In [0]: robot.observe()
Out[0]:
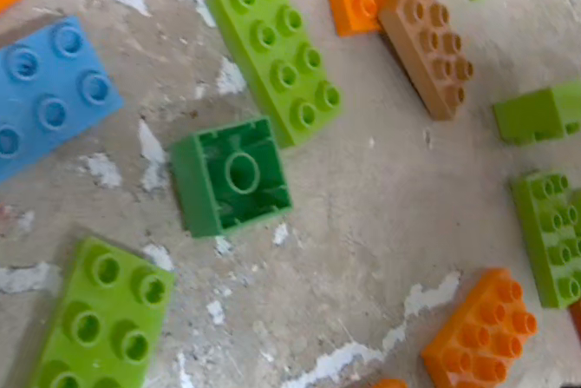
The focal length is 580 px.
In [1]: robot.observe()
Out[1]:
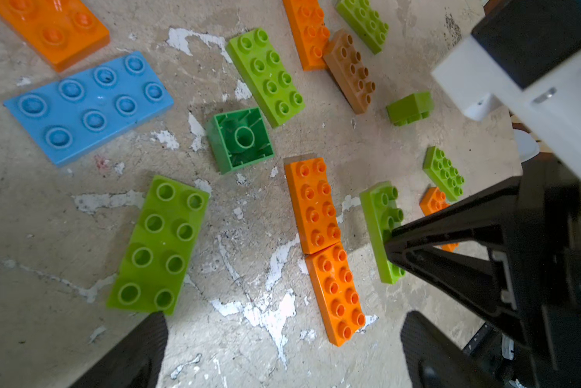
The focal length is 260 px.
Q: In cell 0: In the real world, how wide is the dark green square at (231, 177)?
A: 0.038 m
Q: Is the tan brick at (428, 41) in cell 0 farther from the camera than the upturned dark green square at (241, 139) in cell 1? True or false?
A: true
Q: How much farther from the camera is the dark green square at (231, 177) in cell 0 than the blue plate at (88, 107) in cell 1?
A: 0.073 m
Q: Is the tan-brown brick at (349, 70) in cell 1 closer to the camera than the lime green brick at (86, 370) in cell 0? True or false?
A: false
